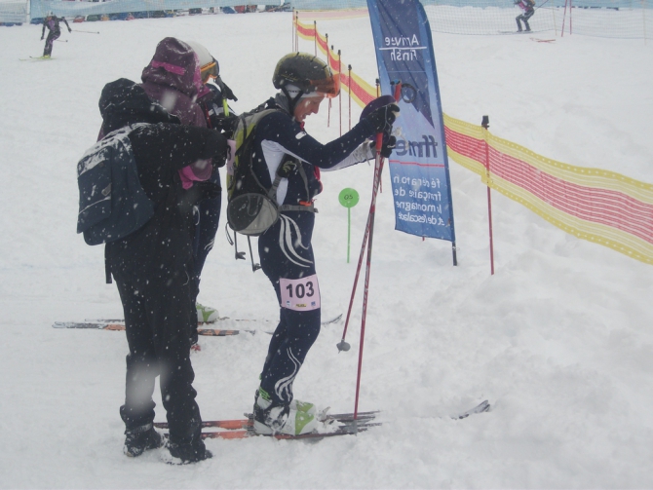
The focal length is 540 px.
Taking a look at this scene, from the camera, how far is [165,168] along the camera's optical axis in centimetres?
252

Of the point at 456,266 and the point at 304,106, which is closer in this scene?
the point at 304,106

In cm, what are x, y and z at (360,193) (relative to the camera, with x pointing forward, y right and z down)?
(845, 53, -82)

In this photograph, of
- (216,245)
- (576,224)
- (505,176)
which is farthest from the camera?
(216,245)

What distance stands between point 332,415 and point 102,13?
3536 cm

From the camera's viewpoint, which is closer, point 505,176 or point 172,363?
point 172,363

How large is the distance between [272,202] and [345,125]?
29.7ft

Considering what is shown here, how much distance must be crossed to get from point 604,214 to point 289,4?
105ft

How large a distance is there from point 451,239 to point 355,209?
89.6 inches

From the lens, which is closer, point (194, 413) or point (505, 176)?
point (194, 413)

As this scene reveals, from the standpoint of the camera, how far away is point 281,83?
293cm

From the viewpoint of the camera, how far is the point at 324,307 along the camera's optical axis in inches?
199

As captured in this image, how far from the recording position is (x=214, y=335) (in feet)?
15.1

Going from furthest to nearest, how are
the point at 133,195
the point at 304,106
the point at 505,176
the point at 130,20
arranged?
the point at 130,20, the point at 505,176, the point at 304,106, the point at 133,195

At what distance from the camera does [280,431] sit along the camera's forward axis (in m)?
3.10

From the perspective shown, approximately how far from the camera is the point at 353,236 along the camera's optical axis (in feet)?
23.3

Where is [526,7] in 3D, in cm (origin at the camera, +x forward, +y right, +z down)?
(1922, 719, -854)

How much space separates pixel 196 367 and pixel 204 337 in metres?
0.51

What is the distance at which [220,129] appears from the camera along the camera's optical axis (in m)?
3.57

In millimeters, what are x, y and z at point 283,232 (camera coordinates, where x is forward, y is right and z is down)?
(2910, -236, -69)

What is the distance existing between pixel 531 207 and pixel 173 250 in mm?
3781

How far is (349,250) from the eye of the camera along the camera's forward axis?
6.26 m

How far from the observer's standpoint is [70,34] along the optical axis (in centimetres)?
2636
